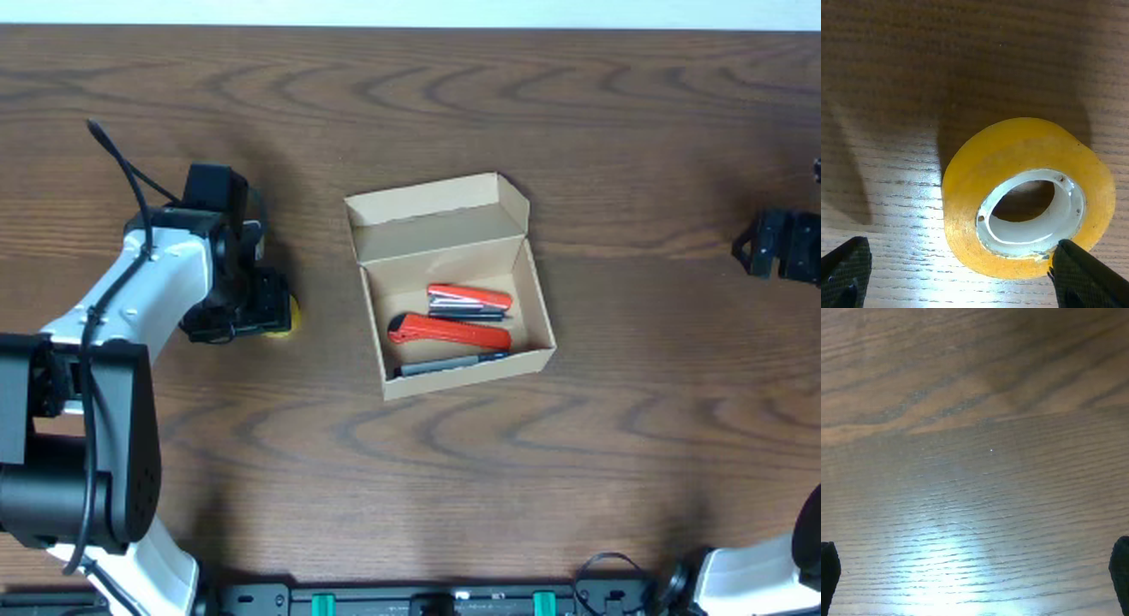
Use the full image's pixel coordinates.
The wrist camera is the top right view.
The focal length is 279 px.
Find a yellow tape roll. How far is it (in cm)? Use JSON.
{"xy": [967, 185], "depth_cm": 8.3}
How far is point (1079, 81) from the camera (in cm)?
9.1
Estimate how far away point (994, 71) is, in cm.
8.7
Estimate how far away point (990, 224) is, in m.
0.094
